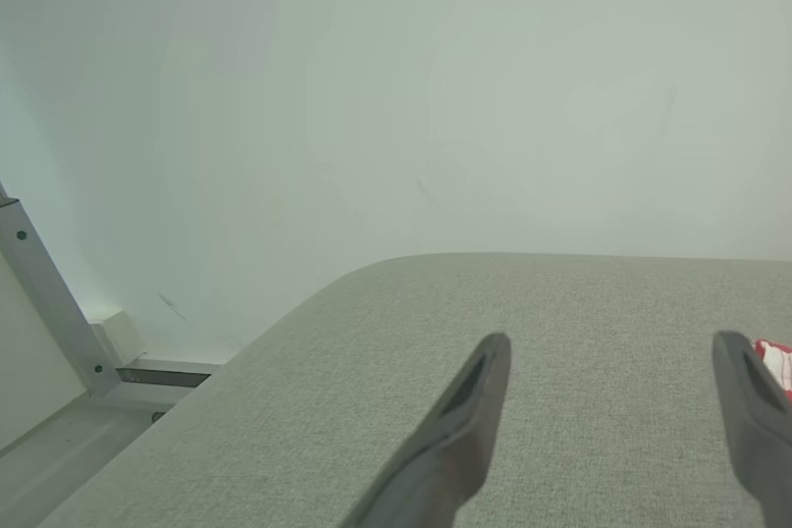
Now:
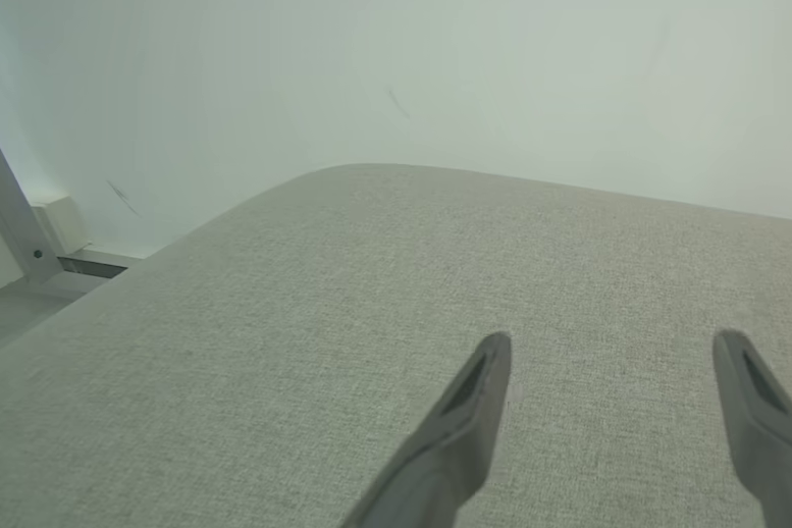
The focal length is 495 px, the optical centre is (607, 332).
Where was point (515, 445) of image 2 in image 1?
out of view
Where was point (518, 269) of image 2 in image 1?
[559, 351]
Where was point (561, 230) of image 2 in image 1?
[594, 304]
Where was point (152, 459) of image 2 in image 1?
out of view
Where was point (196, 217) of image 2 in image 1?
[241, 317]
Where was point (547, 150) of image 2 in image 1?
[567, 217]
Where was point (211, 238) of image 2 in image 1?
[267, 351]
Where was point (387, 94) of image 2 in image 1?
[411, 185]
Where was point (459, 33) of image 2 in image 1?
[473, 121]
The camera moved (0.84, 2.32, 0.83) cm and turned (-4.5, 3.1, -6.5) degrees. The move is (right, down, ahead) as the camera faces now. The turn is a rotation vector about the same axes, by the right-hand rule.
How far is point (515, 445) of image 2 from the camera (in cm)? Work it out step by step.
Match in image 1: out of view, so can't triangulate
Depth: about 21.9 cm
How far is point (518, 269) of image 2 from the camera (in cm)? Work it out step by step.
Match in image 1: (559, 351)
Lens distortion: small
Corrected for the turn = (559, 351) rotated by (4.5, -3.1, 6.5) degrees = (532, 305)
Parallax in y = 305 - 269 = 36 px
Pixels from centre = 305 - 332 = -27 px
Depth = (focal length * move down - pixels from centre * move ahead) / parallax = (495 * 2.32 - (-27) * 0.83) / 36 = (1148.4 - (-22.41)) / 36 = 1170.81 / 36 = 32.5 cm
